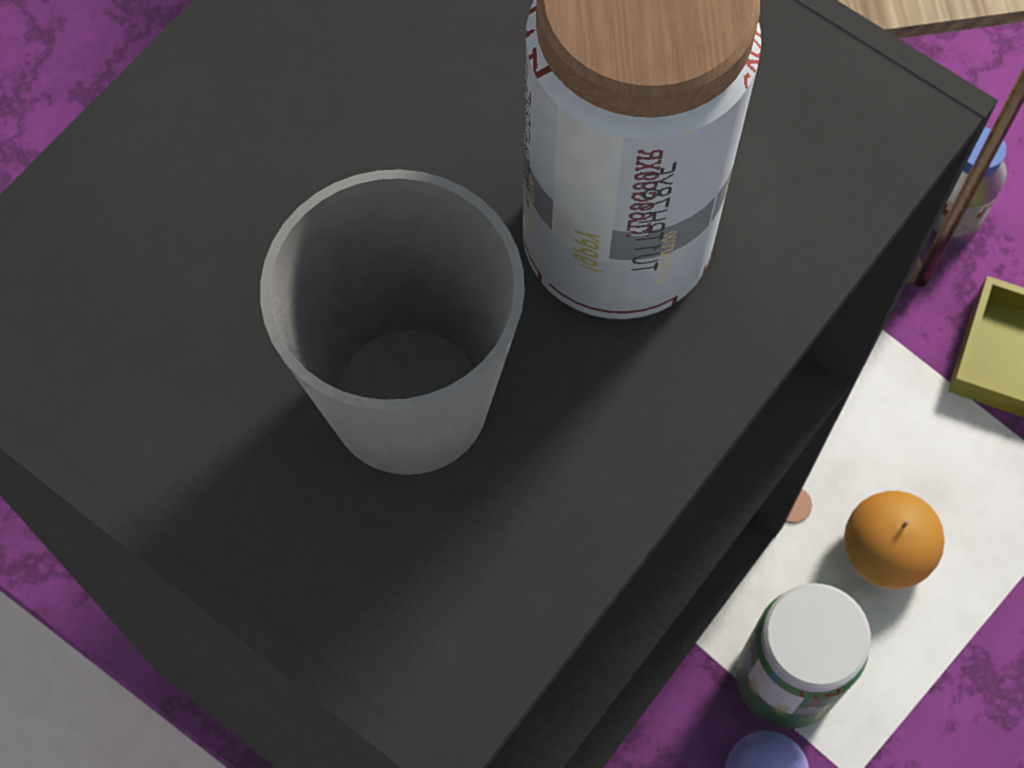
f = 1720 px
- whether the jar at (803, 655) is farther from the viewer than the cup at (395, 313)
(A) No
(B) Yes
- (B) Yes
- From where the camera is, is pixel (86, 736) the more distant one compared to pixel (829, 548)?
(A) Yes
(B) No
- (A) Yes
- What distance separates the jar at (803, 655) from the cup at (395, 313)?
(A) 89.1 cm
(B) 313.2 cm
(C) 167.1 cm
(D) 47.5 cm
- (D) 47.5 cm
